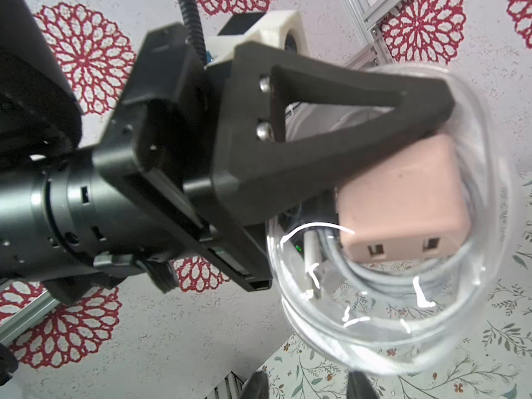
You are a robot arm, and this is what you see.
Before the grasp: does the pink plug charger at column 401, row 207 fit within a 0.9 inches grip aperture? no
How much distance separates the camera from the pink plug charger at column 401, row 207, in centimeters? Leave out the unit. 8.8
